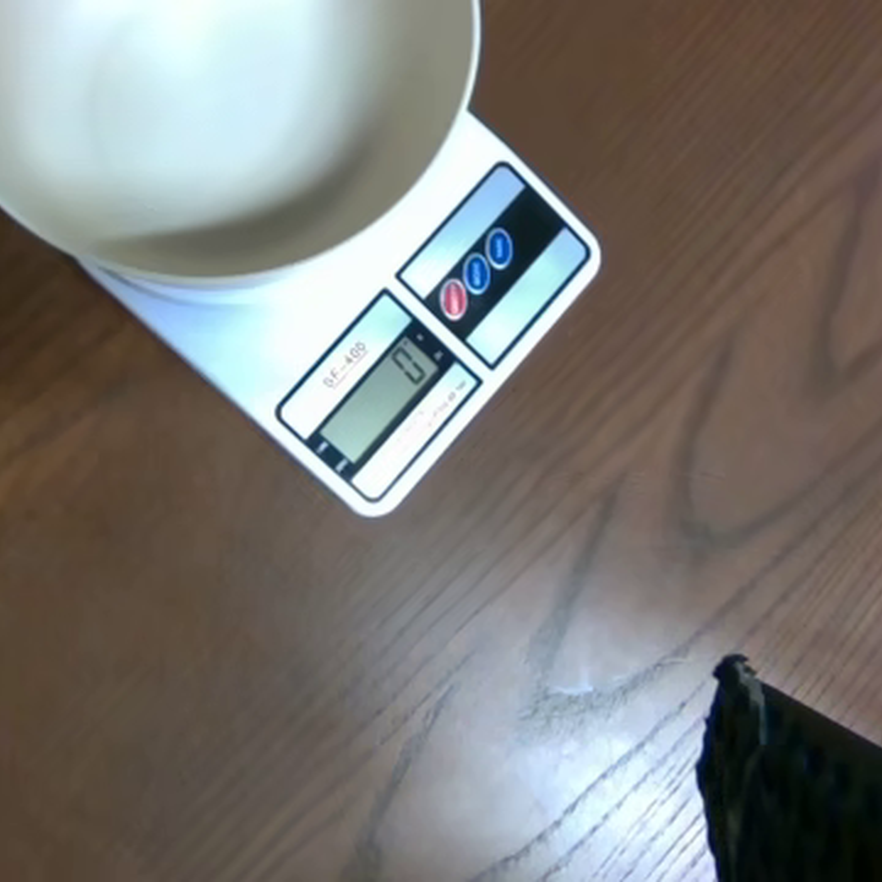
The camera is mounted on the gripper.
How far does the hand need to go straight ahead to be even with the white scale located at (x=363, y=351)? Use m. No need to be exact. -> 0.23m forward.
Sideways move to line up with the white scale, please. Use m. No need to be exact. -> 0.01m to the right.
